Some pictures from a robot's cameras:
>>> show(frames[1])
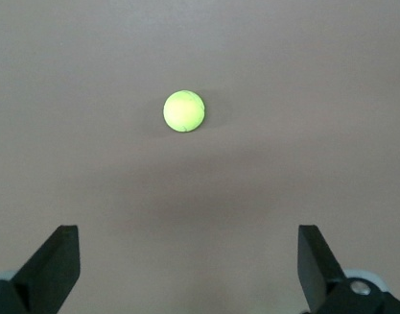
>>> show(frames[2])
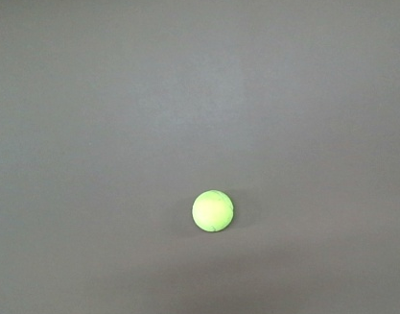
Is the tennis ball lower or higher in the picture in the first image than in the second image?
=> higher
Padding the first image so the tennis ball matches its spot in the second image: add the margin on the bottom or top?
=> top
